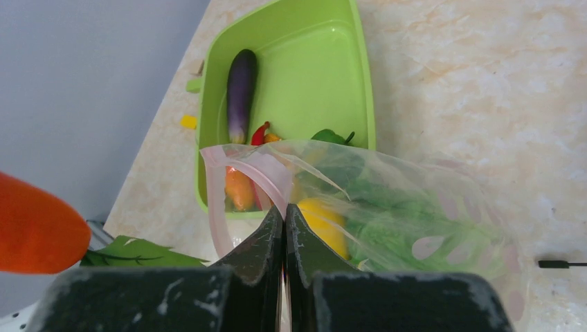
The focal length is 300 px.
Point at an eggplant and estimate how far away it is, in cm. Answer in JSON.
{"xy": [241, 84], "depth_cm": 52.9}
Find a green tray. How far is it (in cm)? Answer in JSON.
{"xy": [302, 34], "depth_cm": 53.7}
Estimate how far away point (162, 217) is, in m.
0.58
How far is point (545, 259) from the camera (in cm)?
30.4
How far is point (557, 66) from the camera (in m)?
0.35
